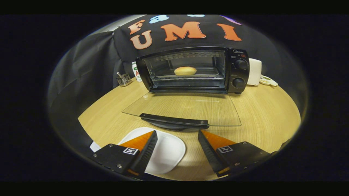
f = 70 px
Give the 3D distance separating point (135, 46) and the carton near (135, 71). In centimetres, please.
47.5
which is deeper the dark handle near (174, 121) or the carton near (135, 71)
carton
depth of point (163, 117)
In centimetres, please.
17.4
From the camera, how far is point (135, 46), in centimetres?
56.7
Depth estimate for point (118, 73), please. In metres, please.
0.342
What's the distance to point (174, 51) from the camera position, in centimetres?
20.9
